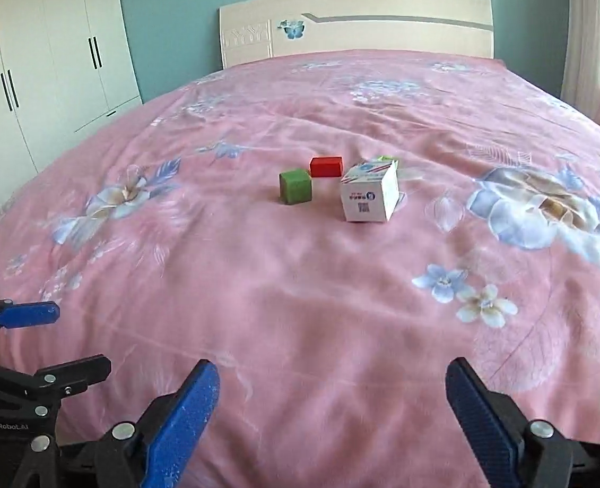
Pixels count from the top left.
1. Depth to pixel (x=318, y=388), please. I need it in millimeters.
Approximately 187 mm.
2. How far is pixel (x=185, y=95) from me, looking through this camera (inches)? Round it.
I'd estimate 53 in.
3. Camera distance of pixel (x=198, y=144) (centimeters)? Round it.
Somewhere near 58 cm.
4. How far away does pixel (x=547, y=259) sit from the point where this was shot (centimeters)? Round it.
About 23 cm.
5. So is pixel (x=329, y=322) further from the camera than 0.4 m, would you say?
No
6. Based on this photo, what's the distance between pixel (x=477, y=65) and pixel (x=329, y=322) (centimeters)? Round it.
178 cm
